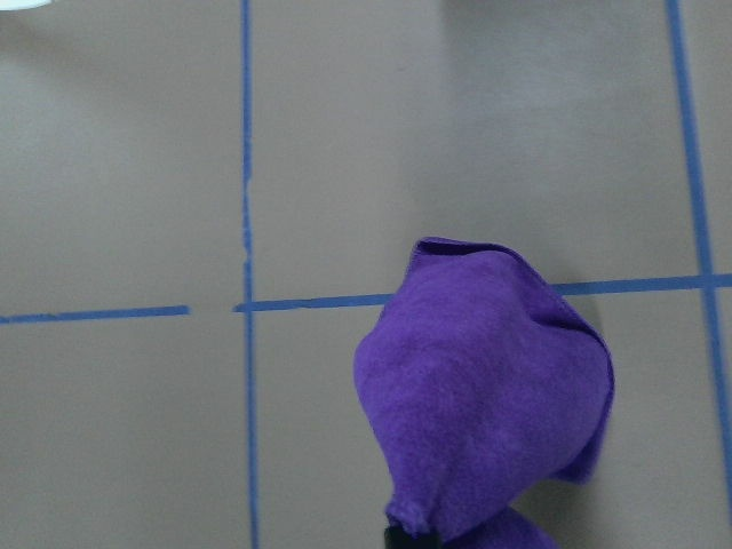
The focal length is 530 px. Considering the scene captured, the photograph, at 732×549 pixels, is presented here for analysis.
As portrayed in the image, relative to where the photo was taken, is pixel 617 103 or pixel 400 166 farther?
pixel 400 166

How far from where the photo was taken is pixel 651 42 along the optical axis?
432mm

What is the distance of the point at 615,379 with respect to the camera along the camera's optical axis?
16.42 inches

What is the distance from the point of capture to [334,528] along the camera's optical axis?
0.480 metres

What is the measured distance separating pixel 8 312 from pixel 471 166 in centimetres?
57.2

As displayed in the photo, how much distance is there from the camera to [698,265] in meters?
0.406

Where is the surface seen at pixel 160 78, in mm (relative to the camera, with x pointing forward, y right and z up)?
(597, -234, 220)

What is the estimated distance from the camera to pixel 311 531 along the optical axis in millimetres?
487

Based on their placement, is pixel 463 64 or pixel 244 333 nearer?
pixel 463 64

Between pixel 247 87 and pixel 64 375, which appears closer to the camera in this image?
pixel 247 87

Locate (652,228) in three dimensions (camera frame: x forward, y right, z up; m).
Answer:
(0.419, 0.226, 0.035)

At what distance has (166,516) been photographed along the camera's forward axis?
0.539 metres

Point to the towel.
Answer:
(486, 388)

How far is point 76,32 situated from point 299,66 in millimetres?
320

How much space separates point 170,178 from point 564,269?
415mm

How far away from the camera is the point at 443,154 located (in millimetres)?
480

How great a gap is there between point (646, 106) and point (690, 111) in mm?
32

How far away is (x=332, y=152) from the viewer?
1.697 ft
